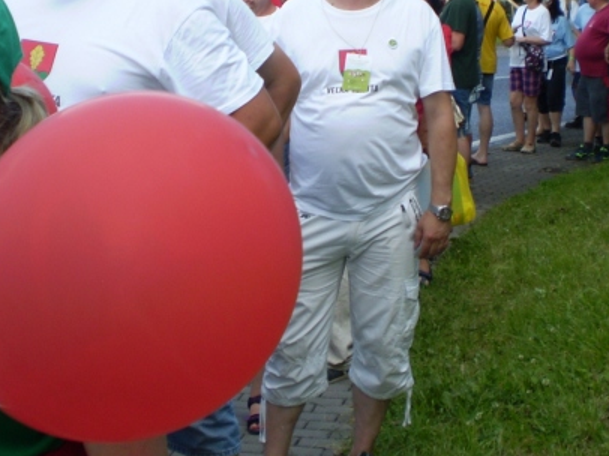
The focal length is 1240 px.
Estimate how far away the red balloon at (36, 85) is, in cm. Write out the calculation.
Endpoints: (15, 68), (56, 112)
Actual size ≈ 12.3 cm
Size in pixels = √((56 - 15)² + (112 - 68)²) = 60 px
Depth = focal length × actual size / size in pixels = 1240 × 12.3 / 60 = 254.2 cm
